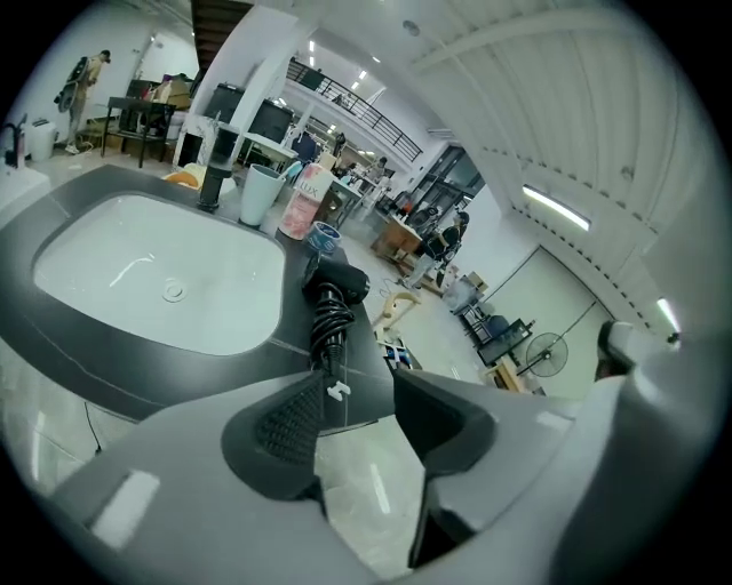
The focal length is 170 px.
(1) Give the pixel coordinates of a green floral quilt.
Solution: green floral quilt not found
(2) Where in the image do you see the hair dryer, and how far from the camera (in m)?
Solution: (332, 293), 0.278 m
